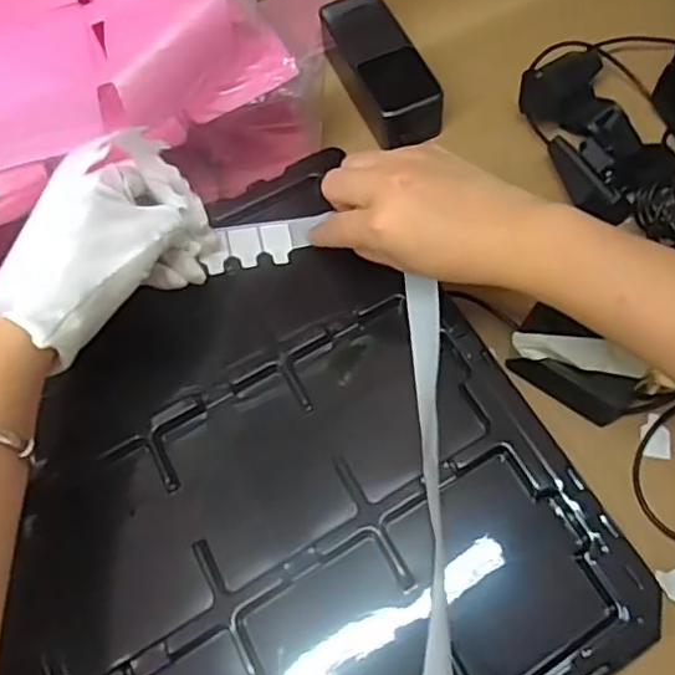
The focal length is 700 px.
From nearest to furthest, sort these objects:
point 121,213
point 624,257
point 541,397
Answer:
point 624,257 < point 121,213 < point 541,397

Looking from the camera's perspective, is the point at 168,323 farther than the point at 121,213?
Yes

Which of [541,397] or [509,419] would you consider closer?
[509,419]

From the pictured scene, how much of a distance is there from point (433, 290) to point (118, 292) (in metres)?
0.173

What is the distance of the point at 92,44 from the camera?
0.389 m

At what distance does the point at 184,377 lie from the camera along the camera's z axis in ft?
1.575

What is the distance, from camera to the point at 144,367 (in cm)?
46.2

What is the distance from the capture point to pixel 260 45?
42.8cm

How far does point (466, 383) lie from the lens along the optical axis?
39.9cm

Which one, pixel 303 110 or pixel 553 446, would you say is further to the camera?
pixel 303 110

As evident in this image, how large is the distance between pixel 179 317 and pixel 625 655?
320mm

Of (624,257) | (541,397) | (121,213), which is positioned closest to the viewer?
(624,257)

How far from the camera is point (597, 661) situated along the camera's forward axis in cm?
33.9

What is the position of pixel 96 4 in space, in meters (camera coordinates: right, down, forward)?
(-0.140, -0.193, 0.398)

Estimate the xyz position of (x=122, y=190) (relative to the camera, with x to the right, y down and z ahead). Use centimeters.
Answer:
(-11.6, -8.0, 38.3)

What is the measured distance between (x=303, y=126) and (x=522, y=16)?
0.738 ft

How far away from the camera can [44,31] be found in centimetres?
39.3

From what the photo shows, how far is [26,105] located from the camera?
0.378m

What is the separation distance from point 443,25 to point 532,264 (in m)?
0.333

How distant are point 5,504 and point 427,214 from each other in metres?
0.236

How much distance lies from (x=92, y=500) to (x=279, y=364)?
0.136 m

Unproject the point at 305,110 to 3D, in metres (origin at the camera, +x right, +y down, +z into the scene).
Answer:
(-0.024, -0.167, 0.501)

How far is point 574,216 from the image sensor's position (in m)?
0.345
